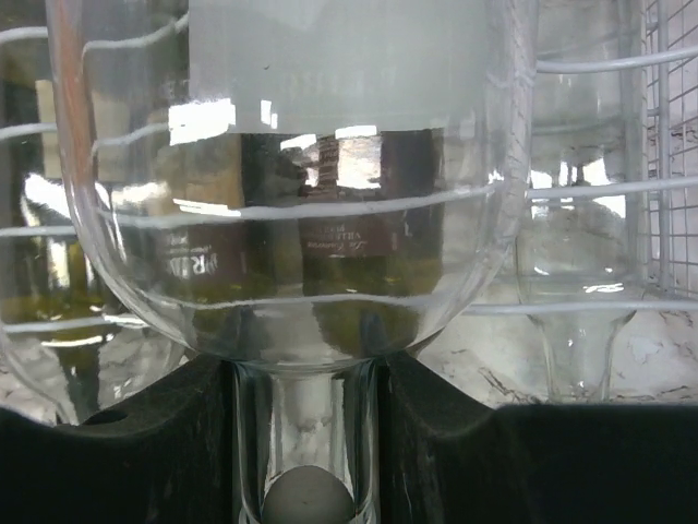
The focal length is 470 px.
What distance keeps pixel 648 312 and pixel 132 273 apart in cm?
25.7

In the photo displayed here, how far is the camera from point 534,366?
271 millimetres

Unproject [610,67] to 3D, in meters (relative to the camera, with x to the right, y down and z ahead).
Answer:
(0.139, -0.104, 0.257)

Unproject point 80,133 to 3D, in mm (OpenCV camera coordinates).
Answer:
(-82, -39, 141)

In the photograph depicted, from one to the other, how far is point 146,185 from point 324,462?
0.311 ft

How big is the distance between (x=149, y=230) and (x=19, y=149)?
9.8cm

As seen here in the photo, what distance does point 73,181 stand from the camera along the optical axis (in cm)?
14.5

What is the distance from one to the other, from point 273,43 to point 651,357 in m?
0.254

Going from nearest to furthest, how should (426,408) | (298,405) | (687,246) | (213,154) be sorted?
(426,408) < (298,405) < (213,154) < (687,246)

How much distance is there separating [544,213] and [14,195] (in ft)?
0.845

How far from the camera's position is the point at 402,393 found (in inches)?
3.36

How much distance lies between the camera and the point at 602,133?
10.19 inches

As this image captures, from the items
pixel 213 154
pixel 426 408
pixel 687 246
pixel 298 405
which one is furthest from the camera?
pixel 687 246

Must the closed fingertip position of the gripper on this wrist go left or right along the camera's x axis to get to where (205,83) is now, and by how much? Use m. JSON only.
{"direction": "left", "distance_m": 0.029}

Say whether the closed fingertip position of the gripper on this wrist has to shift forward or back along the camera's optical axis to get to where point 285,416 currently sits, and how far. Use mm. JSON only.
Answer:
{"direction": "back", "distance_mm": 35}

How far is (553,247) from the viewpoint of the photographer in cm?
26.6

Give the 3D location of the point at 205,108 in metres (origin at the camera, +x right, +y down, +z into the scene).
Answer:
(-0.041, -0.043, 0.132)

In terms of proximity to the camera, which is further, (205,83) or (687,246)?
(687,246)

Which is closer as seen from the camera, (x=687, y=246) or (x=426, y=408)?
(x=426, y=408)

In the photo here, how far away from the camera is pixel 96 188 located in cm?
14.3

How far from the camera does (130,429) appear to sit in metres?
0.059

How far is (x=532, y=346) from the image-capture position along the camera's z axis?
271 millimetres

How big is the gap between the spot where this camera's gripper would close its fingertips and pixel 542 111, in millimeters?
193

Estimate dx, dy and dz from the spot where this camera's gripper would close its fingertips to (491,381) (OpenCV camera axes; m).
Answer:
(0.093, 0.049, 0.127)

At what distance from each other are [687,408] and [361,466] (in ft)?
0.300

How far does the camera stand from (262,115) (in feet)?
0.426

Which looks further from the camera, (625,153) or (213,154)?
(625,153)
